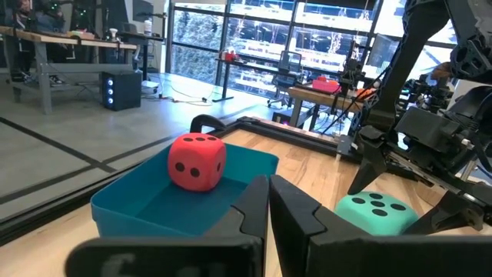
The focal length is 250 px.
Is it wrong to say that the red die near (197, 152) sits right of the turquoise die near (371, 210) from the camera's point of view? yes
Is a right pan the correct fix for the turquoise die near (371, 210) being off-centre? yes
If the gripper swept sideways toward the red die near (197, 152), which of its sides, right or left, would the gripper reach first, as seen from the camera? right
